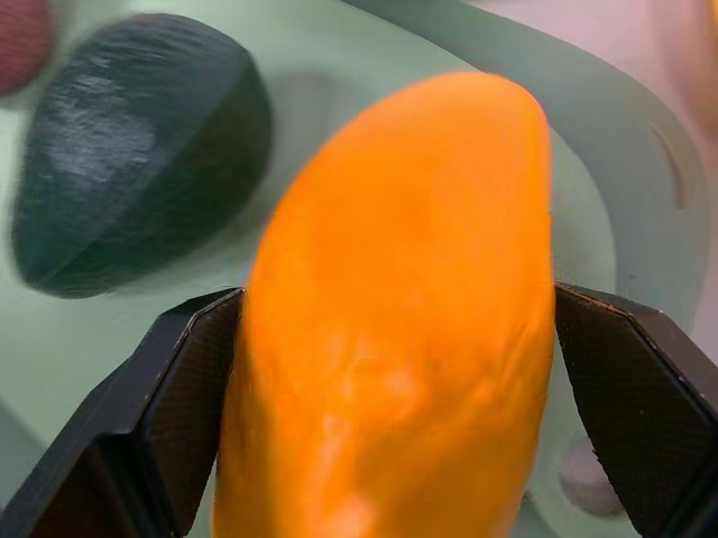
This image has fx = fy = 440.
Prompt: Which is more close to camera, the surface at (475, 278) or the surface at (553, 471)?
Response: The surface at (475, 278)

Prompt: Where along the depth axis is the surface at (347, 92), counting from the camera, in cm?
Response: ~13.5 centimeters

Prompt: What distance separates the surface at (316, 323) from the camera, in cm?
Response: ~6.5 centimeters

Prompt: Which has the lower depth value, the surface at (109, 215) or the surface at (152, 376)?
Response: The surface at (152, 376)

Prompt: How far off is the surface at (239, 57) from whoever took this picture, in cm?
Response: ~10.6 centimeters

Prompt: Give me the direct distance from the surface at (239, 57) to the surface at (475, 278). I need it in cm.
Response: ~8.0 centimeters

